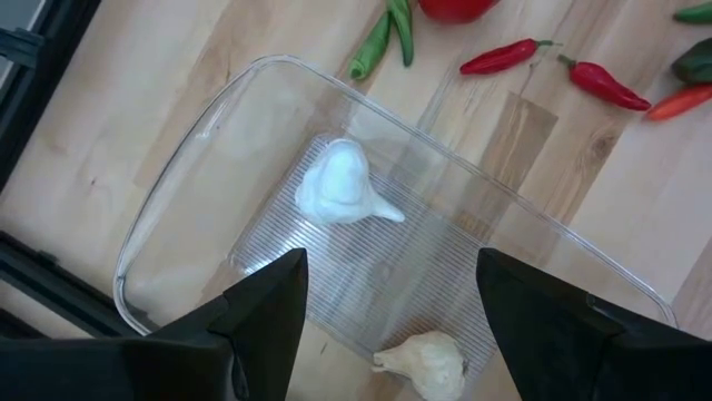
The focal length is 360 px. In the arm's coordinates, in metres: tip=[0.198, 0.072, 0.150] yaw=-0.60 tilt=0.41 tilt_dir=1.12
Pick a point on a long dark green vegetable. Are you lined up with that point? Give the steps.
Long dark green vegetable: pixel (372, 50)
Where the gripper would land: (388, 241)
Gap right in the image ≈ -0.011 m
Gap up in the image ≈ 0.139 m
Image right, in the arm's axes = (cos(yaw), sin(yaw)) = (cos(-0.60), sin(-0.60)) = (0.825, -0.565)
Image up, in the arm's axes = (-sin(yaw), cos(yaw)) = (0.565, 0.825)
Move = gap right × image right + gap up × image up = -0.011 × (0.825, -0.565) + 0.139 × (0.565, 0.825) = (0.069, 0.121) m
Target = tip + move = (0.198, 0.072) + (0.069, 0.121) = (0.267, 0.193) m
Length of the move = √(0.069² + 0.121²) = 0.139 m
Lined up (within 0.02 m)? 0.139 ≥ 0.02, so no
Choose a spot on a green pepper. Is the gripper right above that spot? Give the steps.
Green pepper: pixel (693, 65)
Where the gripper would land: (388, 241)
Gap right in the image ≈ 0.205 m
Gap up in the image ≈ 0.117 m
Image right, in the arm's axes = (cos(yaw), sin(yaw)) = (cos(-0.60), sin(-0.60)) = (0.825, -0.565)
Image up, in the arm's axes = (-sin(yaw), cos(yaw)) = (0.565, 0.825)
Move = gap right × image right + gap up × image up = 0.205 × (0.825, -0.565) + 0.117 × (0.565, 0.825) = (0.235, -0.019) m
Target = tip + move = (0.198, 0.072) + (0.235, -0.019) = (0.433, 0.053) m
Length of the move = √(0.235² + (-0.019)²) = 0.236 m
Lined up (within 0.02 m)? 0.236 ≥ 0.02, so no
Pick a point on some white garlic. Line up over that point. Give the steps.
White garlic: pixel (426, 358)
Where the gripper would land: (388, 241)
Gap right in the image ≈ 0.023 m
Gap up in the image ≈ -0.071 m
Image right, in the arm's axes = (cos(yaw), sin(yaw)) = (cos(-0.60), sin(-0.60)) = (0.825, -0.565)
Image up, in the arm's axes = (-sin(yaw), cos(yaw)) = (0.565, 0.825)
Move = gap right × image right + gap up × image up = 0.023 × (0.825, -0.565) + (-0.071) × (0.565, 0.825) = (-0.021, -0.072) m
Target = tip + move = (0.198, 0.072) + (-0.021, -0.072) = (0.177, 0.000) m
Length of the move = √((-0.021)² + (-0.072)²) = 0.075 m
Lined up already (within 0.02 m)? 0.075 ≥ 0.02, so no
